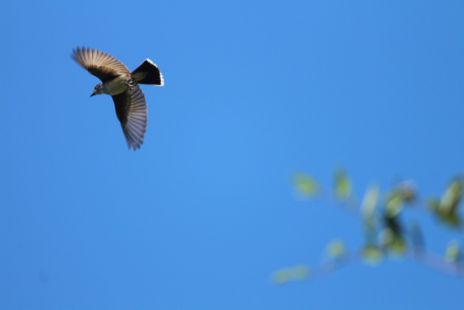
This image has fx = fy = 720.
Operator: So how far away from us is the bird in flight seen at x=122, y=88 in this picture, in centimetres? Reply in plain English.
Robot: The distance between the lens and the bird in flight seen at x=122, y=88 is 204.0 cm.
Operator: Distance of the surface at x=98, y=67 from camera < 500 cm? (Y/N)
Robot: Y
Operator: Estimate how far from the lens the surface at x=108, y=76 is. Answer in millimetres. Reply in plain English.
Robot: In this image, the depth of the surface at x=108, y=76 is roughly 2022 mm.
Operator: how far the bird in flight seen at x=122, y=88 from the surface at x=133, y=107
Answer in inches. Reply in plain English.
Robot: The direct distance between the bird in flight seen at x=122, y=88 and the surface at x=133, y=107 works out to 3.9 in.
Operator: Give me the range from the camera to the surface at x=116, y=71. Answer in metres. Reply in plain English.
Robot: Seen from the camera, the surface at x=116, y=71 lies at a depth of 2.009 m.
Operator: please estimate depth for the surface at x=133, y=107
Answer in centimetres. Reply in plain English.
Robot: The camera sees the surface at x=133, y=107 at a depth of 212.6 cm.
